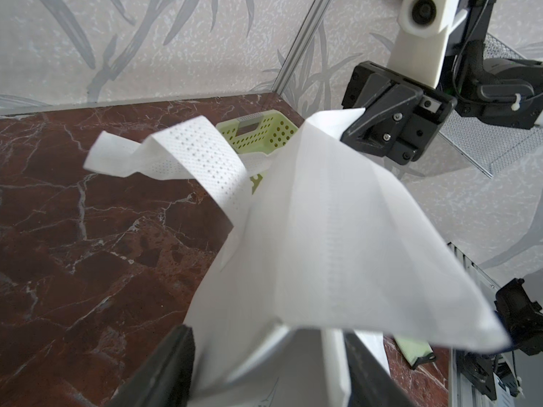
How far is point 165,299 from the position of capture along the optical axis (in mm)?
277

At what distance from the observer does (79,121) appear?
0.36 m

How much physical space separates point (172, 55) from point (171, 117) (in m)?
0.13

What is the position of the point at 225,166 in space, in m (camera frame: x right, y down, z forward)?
(-0.019, -0.015, 0.099)

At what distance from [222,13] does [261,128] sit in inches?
9.74

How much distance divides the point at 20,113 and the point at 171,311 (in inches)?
13.21

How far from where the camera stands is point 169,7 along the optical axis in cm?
41.9

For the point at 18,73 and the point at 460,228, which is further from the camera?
the point at 460,228

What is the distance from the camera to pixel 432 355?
1.387 ft

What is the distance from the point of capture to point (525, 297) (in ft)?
1.40

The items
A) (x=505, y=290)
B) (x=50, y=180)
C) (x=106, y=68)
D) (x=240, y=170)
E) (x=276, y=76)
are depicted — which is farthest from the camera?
(x=276, y=76)

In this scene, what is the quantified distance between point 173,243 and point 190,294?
0.228ft

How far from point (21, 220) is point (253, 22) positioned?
0.60m

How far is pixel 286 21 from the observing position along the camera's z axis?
687 mm

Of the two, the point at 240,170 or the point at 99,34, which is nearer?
the point at 240,170

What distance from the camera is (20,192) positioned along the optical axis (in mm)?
265

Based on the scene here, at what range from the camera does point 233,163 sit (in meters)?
0.10

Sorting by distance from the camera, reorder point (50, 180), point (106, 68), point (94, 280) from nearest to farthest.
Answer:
point (94, 280), point (50, 180), point (106, 68)

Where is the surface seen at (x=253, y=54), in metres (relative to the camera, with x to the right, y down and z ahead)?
(-0.053, -0.393, 0.674)

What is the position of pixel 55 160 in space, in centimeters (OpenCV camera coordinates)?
(-28.6, -5.3, 30.7)

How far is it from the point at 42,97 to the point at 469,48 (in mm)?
573

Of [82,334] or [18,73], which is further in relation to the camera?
[18,73]

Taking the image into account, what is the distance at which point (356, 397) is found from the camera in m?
0.07
